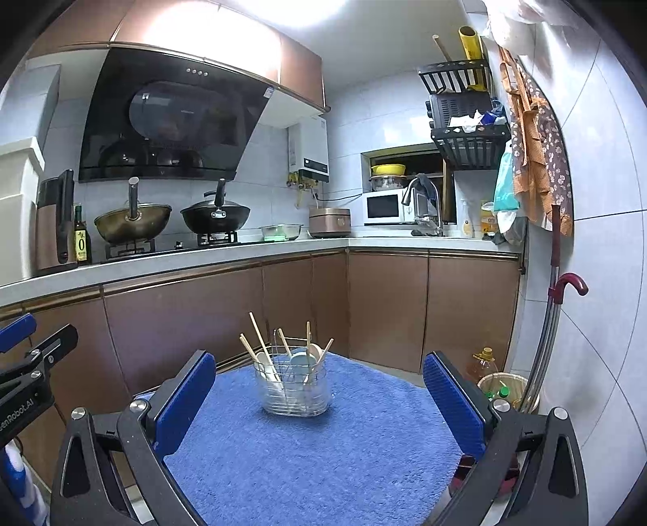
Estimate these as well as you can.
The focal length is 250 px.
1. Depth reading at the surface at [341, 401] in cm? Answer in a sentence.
The camera is 51.7cm from the surface at [341, 401].
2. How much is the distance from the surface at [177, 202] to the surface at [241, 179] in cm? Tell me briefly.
45.2cm or so.
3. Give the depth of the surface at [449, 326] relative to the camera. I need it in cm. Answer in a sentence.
I'd say 106.7cm.
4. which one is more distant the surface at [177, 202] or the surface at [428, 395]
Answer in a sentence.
It would be the surface at [177, 202].
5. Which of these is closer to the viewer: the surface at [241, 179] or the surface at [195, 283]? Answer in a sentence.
That would be the surface at [195, 283].
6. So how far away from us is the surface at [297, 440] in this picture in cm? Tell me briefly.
39.6cm.
